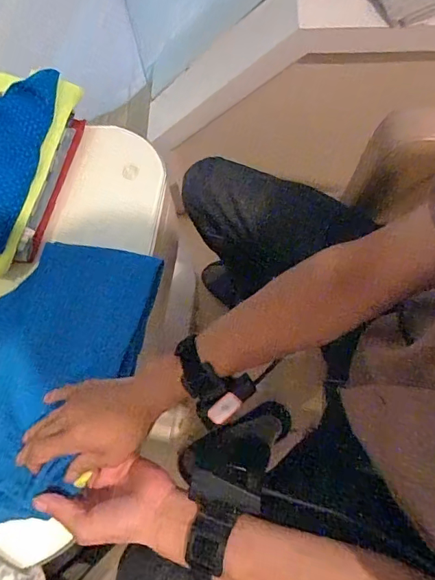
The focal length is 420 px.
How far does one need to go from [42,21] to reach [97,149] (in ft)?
1.302

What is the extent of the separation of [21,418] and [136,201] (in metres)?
0.333

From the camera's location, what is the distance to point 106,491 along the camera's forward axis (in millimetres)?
506

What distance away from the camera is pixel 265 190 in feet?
2.188

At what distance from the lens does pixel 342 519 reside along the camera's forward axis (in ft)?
1.388

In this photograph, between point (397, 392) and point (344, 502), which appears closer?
point (397, 392)

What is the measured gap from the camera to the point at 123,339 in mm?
561

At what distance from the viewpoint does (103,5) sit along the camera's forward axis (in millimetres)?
772

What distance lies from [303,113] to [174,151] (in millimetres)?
303

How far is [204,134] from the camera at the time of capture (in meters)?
0.918

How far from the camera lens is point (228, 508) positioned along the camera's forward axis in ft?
1.450

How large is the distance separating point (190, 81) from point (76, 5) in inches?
10.52

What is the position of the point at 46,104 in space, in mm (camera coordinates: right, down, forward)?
(-245, -267, 577)

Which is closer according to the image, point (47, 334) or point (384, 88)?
point (47, 334)

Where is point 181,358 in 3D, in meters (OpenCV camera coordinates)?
(-0.038, 0.069, 0.458)

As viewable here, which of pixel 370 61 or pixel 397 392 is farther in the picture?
pixel 370 61

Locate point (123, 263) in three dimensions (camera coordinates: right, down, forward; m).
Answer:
(-0.129, -0.040, 0.577)

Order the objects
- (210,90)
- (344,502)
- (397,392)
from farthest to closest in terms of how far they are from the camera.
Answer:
(210,90) > (344,502) > (397,392)

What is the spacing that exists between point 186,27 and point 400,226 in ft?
2.561

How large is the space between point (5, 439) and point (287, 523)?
33.3 cm

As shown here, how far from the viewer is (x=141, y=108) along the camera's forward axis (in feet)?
4.127

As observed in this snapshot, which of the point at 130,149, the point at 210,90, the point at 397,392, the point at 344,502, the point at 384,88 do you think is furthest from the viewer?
the point at 210,90

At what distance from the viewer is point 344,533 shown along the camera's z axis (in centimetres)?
41.6
